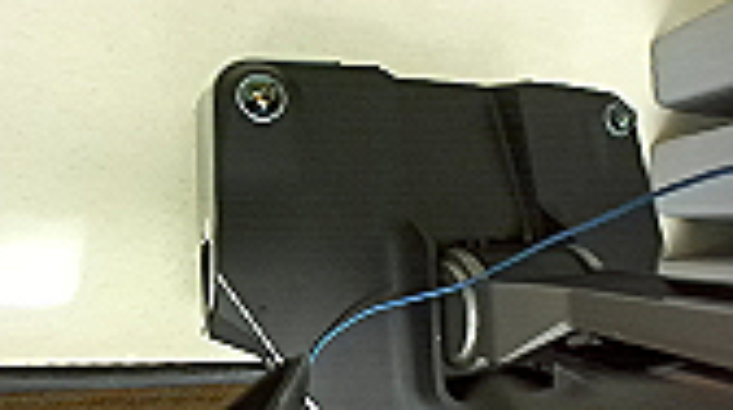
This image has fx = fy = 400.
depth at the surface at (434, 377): 15.8 inches.
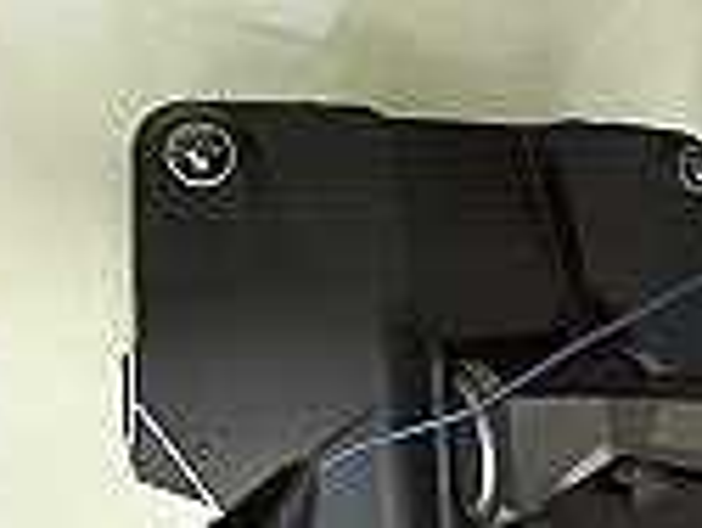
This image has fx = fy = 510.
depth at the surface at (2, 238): 25.7 inches.
